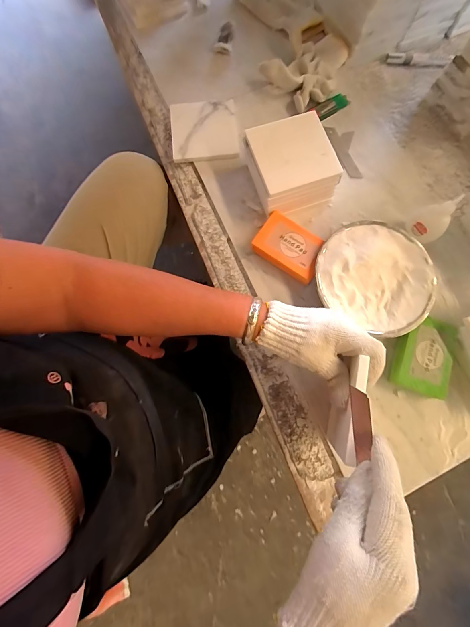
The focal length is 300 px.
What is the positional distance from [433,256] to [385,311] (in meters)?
0.123

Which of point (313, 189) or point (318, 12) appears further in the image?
point (318, 12)

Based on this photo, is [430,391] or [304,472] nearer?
[430,391]

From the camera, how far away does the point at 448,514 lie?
3.641 ft

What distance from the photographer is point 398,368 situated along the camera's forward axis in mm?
368

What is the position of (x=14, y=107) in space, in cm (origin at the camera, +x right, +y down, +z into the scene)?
(-106.1, -101.8, 147.3)

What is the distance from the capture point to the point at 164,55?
0.496 m

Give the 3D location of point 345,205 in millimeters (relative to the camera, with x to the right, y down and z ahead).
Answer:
(168, -164, 422)

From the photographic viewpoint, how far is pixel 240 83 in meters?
0.466

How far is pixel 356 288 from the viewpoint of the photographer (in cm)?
37.0

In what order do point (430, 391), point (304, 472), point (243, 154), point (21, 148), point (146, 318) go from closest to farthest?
point (146, 318) < point (430, 391) < point (304, 472) < point (243, 154) < point (21, 148)

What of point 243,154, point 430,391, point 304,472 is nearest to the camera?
point 430,391

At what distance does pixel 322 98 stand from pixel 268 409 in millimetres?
477

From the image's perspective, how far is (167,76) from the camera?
0.489 metres

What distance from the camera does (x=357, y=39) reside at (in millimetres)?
418

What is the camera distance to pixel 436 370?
13.91 inches

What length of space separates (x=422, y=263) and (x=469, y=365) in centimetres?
13.6

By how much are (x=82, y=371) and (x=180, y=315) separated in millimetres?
135

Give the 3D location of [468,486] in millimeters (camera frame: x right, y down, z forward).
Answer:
(870, 624, 1118)

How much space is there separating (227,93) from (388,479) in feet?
1.824

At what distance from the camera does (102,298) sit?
0.303m

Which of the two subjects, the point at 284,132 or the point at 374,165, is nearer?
the point at 284,132

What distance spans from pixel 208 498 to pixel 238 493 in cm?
10.9
